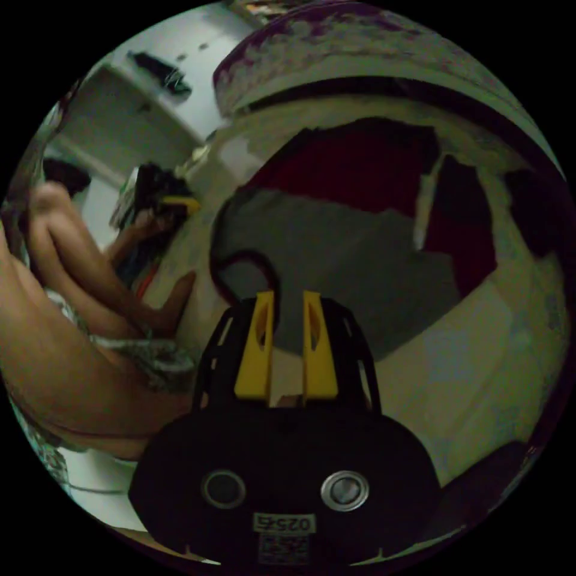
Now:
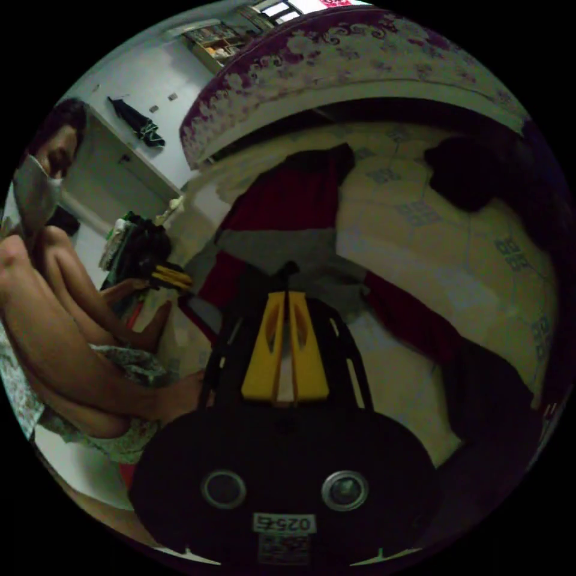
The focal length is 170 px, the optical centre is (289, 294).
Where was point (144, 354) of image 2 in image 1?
[167, 345]
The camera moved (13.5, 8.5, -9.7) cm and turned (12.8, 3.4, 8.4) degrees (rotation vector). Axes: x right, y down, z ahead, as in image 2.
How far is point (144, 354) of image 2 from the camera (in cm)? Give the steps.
Match in image 1: (167, 345)
Lens distortion: too large to triangulate
Estimated depth ≈ 43.8 cm
